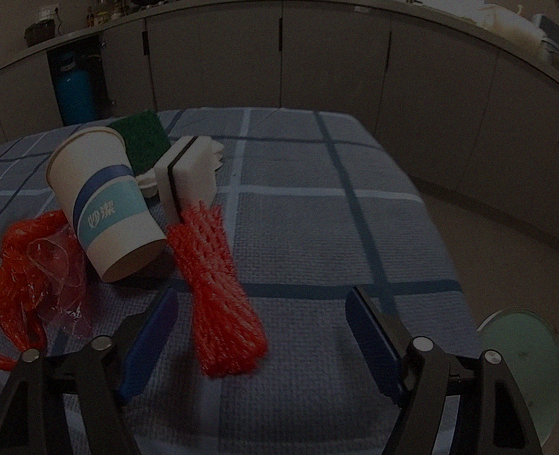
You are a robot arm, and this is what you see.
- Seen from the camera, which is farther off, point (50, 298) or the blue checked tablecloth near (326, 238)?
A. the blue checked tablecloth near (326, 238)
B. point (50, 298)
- A
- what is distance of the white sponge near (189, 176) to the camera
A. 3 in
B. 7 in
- B
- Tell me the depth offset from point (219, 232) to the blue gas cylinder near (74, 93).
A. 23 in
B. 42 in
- B
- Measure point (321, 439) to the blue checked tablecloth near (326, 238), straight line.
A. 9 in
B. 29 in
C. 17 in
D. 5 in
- D
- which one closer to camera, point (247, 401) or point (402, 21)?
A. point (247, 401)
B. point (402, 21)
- A
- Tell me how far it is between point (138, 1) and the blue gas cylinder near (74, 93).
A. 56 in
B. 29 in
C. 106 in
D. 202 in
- B
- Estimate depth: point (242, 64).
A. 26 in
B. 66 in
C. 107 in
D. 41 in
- D
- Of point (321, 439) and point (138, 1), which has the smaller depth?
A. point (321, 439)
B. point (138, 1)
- A
